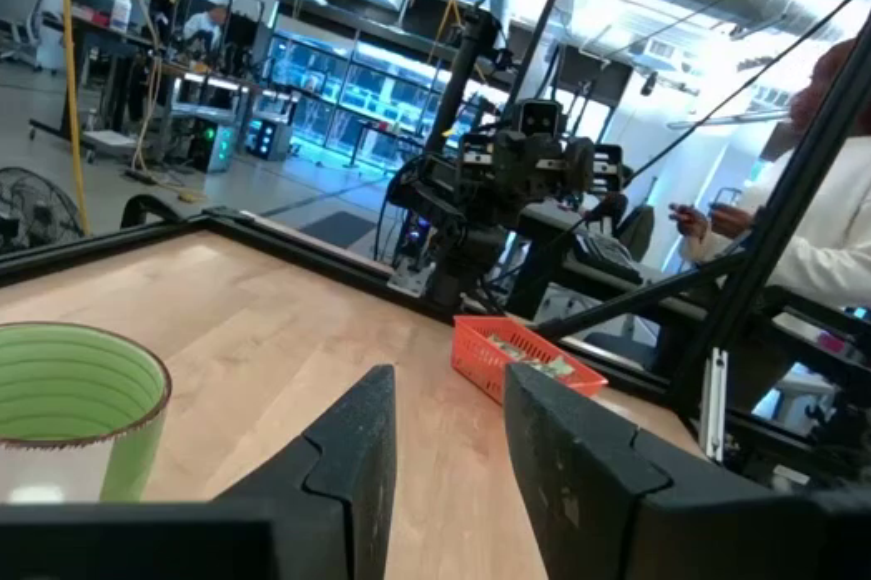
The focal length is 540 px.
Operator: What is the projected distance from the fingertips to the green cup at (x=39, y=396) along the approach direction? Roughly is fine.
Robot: Roughly 11 centimeters.
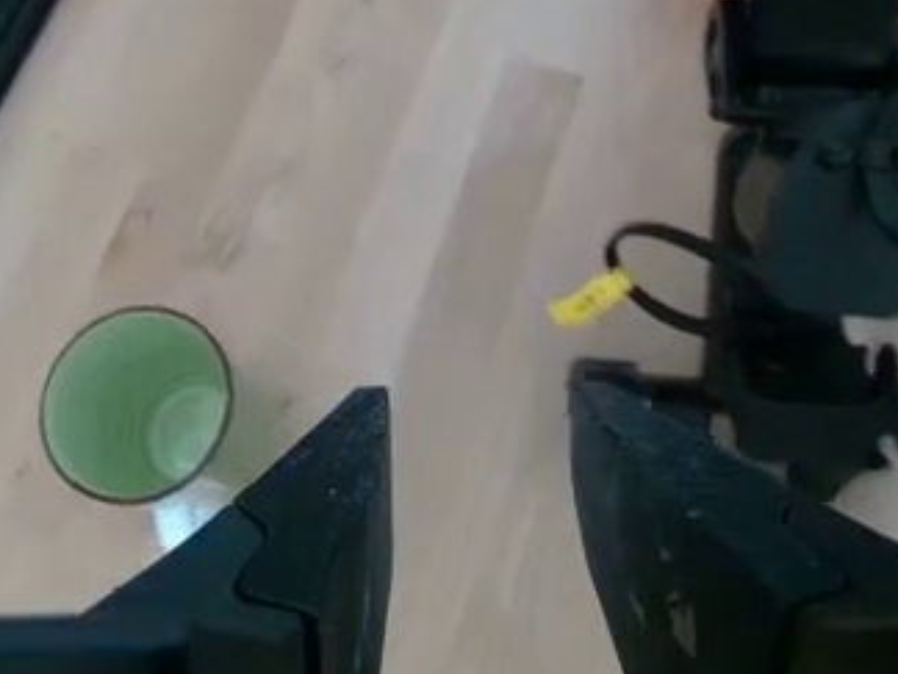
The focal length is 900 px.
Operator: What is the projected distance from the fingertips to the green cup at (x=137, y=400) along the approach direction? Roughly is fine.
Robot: Roughly 29 centimeters.
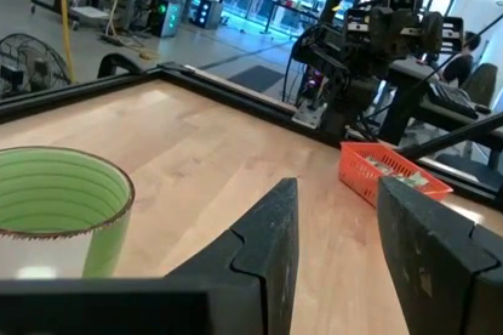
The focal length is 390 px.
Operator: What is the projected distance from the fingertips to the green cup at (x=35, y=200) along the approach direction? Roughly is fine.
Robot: Roughly 11 centimeters.
